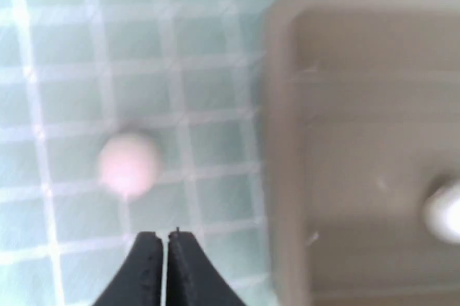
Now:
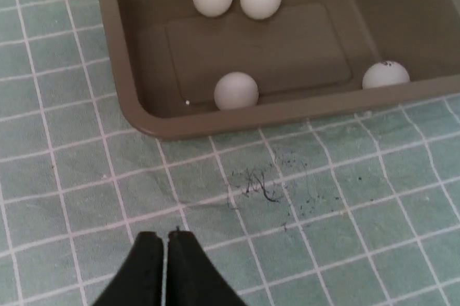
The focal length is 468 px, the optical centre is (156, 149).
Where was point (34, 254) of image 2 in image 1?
out of view
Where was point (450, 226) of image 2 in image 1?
out of view
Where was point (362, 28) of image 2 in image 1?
out of view
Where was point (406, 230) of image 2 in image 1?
out of view
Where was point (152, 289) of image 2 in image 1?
on the gripper
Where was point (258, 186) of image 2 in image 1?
out of view
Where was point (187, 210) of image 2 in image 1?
out of view
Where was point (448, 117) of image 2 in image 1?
out of view
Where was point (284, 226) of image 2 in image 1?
out of view
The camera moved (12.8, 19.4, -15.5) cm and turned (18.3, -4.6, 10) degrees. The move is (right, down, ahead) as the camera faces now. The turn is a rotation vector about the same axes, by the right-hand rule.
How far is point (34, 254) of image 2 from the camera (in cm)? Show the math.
In image 1: out of view, so can't triangulate
Depth by eye ≈ 37.7 cm
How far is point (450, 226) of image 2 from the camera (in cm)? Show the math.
In image 1: out of view, so can't triangulate
Depth by eye ≈ 41.3 cm
